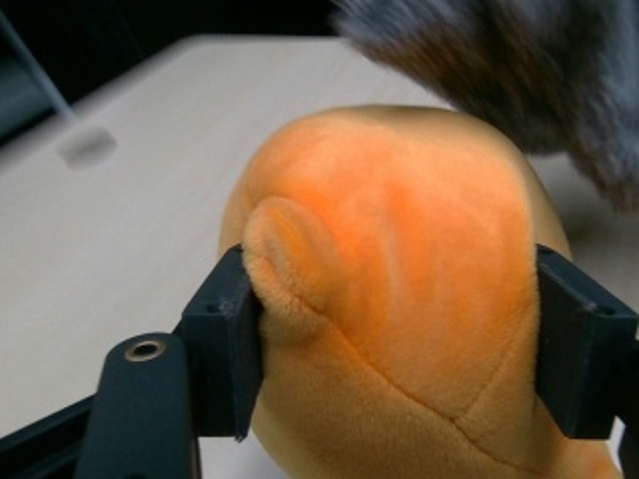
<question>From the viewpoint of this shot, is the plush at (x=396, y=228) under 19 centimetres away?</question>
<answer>Yep</answer>
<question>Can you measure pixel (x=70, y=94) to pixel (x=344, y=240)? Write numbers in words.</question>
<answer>Two hundred eleven centimetres</answer>
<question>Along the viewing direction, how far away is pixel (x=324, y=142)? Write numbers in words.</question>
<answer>Eight centimetres</answer>
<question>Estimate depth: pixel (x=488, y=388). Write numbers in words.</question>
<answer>Eight centimetres</answer>
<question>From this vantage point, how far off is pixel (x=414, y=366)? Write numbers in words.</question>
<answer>Eight centimetres</answer>
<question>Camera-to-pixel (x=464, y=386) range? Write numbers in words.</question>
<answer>Eight centimetres</answer>
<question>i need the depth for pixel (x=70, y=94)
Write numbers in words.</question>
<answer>One hundred eighty-three centimetres</answer>
